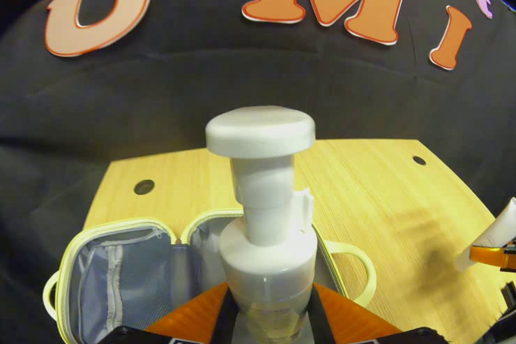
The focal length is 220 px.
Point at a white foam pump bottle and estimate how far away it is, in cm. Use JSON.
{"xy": [256, 135], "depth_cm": 6.3}
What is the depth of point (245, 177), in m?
0.07
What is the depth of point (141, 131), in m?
0.49
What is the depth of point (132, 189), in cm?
48.7
